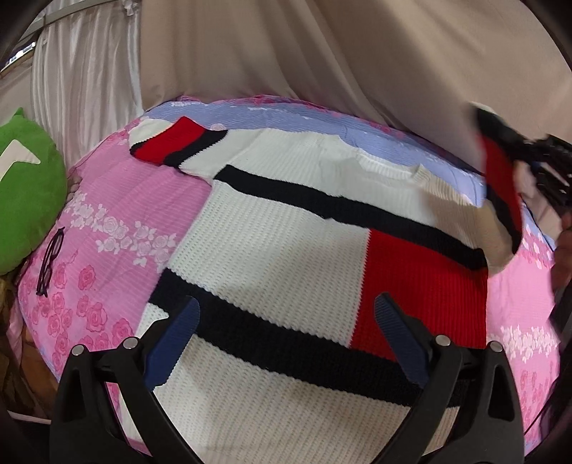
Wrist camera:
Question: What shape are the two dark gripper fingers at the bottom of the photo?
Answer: They are long and narrow with rounded tips.

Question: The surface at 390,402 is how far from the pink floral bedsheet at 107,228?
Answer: Roughly 42.5 centimeters.

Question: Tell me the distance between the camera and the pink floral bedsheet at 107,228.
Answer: Roughly 25.1 centimeters.

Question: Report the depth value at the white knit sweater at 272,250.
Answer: Roughly 25.5 centimeters.

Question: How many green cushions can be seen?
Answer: There is one green cushion.

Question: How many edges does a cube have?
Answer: Twelve edges

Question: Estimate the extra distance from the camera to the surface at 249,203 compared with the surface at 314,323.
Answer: Roughly 9.1 centimeters.

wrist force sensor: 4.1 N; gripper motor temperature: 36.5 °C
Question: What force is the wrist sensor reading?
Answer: The wrist force sensor reads 4.1 N.

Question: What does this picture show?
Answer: A cream knit sweater with black and red stripes is laid out on a bed with a pink floral sheet, while one of its sleeves is held up at the right.

